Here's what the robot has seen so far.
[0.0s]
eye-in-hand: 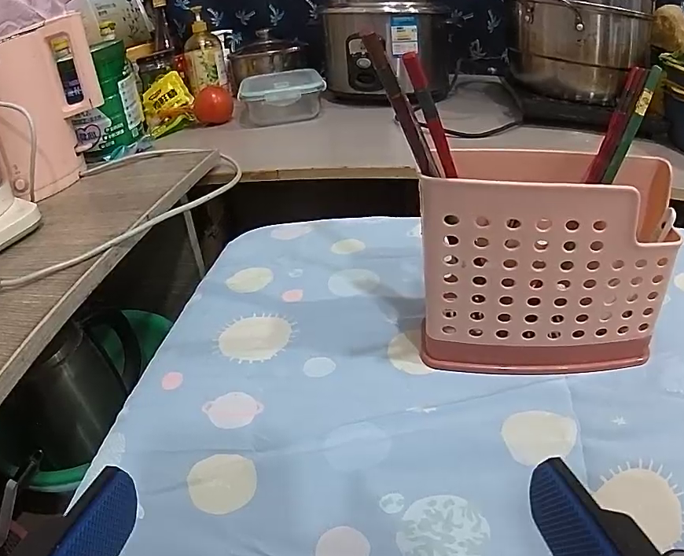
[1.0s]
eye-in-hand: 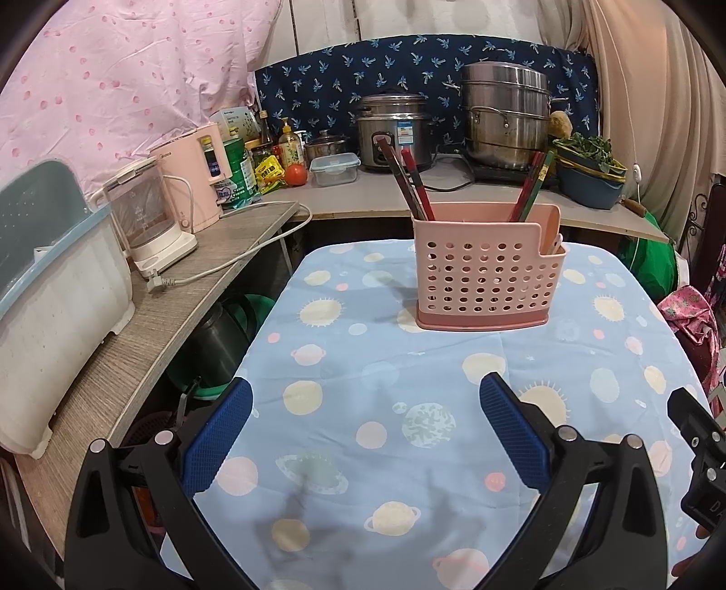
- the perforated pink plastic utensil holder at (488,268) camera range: 11.0 inches
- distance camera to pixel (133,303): 13.9 inches
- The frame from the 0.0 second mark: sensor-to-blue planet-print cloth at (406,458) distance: 11.1 inches
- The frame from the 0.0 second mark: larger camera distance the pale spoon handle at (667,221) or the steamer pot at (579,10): The steamer pot
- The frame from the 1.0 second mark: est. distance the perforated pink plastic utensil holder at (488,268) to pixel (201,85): 41.7 inches
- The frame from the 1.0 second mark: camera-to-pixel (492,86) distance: 20.9 inches
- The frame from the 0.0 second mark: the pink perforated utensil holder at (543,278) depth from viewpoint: 11.5 inches
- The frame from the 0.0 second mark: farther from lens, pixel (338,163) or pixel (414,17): Pixel (414,17)
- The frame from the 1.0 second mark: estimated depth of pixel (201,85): 25.3 inches
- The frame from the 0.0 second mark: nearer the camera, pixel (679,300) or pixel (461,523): Pixel (461,523)
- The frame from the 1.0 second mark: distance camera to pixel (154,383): 9.8 inches
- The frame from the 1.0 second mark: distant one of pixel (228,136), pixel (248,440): Pixel (228,136)
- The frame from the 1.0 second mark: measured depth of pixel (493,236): 10.1 inches
